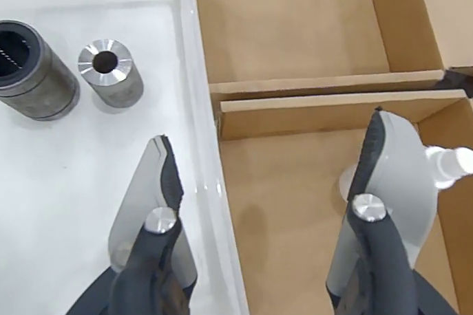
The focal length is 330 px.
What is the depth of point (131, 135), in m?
0.282
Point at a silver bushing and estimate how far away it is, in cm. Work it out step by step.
Pixel: (111, 73)
Edge pixels: (90, 86), (133, 60)
Size in pixels = √((133 - 90)² + (86 - 60)²) = 50 px
True size ≈ 3.5 cm
Depth = focal length · true size / size in pixels = 330 · 3.5 / 50 = 23.1 cm
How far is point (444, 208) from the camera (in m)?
0.311
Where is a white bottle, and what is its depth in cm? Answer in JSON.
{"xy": [452, 163], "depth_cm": 17.8}
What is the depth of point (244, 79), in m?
0.311
